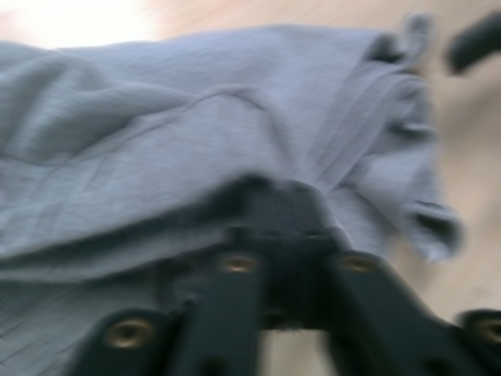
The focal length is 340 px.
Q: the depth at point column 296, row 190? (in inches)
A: 4.2 inches
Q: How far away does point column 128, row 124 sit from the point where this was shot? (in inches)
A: 6.1 inches
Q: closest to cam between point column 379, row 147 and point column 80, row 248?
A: point column 80, row 248
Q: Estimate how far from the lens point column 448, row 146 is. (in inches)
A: 8.6 inches
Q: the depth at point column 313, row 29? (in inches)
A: 8.0 inches
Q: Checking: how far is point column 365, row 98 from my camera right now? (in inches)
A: 7.0 inches
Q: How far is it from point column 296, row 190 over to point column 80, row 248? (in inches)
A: 3.1 inches
